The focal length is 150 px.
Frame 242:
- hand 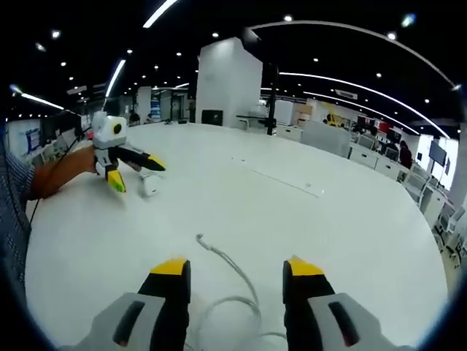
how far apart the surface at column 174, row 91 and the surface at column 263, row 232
272.5 inches.
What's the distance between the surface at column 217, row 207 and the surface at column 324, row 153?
28.8 inches.
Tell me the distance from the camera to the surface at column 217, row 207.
10.1 inches.
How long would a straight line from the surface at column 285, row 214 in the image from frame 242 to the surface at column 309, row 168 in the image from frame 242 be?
11.8 inches.
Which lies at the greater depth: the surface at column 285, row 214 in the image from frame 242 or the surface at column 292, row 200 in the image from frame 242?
The surface at column 292, row 200 in the image from frame 242.
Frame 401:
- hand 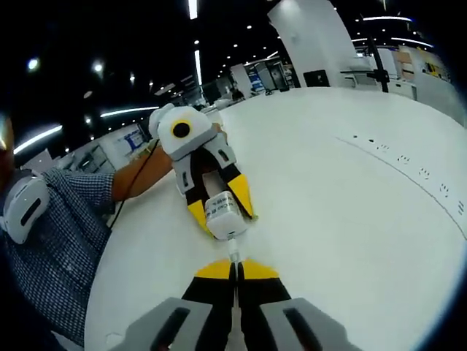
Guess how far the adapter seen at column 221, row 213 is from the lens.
6.1 inches.
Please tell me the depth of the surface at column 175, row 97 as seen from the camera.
219.5 inches.
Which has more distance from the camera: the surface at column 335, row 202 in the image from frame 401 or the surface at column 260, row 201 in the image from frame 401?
The surface at column 260, row 201 in the image from frame 401.
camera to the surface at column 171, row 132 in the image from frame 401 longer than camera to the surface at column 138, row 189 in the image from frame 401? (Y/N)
N.
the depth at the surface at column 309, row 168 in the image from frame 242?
18.8 inches.
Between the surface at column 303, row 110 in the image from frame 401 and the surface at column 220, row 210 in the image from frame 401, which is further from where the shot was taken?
The surface at column 303, row 110 in the image from frame 401.
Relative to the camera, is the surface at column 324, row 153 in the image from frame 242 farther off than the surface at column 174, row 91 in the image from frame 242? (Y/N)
N.
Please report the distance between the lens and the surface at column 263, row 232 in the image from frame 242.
8.2 inches.
